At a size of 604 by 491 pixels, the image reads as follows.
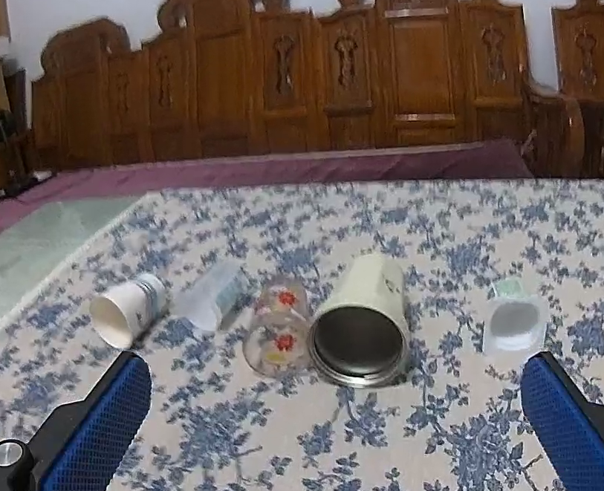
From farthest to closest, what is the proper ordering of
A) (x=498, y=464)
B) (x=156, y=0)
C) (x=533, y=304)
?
(x=156, y=0) > (x=533, y=304) > (x=498, y=464)

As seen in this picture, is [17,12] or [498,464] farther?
[17,12]

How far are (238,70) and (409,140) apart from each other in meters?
0.66

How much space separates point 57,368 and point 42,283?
261 millimetres

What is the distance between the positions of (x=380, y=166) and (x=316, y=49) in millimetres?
495

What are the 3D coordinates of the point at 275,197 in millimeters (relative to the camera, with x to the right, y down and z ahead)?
(-52, -92, 877)

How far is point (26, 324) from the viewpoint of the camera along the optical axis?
22.50 inches

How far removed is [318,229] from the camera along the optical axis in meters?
0.72

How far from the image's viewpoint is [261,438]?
37.2 centimetres

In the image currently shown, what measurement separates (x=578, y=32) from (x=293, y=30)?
97.1 centimetres

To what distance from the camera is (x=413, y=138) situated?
142.7cm

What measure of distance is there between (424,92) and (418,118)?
0.09m

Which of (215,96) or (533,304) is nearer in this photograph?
(533,304)

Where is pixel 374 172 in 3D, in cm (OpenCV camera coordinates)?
(20.1, -20.2, 125.1)

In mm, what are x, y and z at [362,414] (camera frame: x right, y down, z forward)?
(51, 149, 380)

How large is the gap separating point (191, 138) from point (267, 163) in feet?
1.31

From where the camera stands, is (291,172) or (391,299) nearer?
(391,299)

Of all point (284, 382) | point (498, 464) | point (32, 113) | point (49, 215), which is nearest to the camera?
point (498, 464)

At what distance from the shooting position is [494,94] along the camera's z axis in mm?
1314

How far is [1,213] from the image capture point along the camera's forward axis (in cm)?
143.7

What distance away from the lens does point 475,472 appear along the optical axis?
0.994 ft

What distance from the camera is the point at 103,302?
497 mm

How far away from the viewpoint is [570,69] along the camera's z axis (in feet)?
4.00
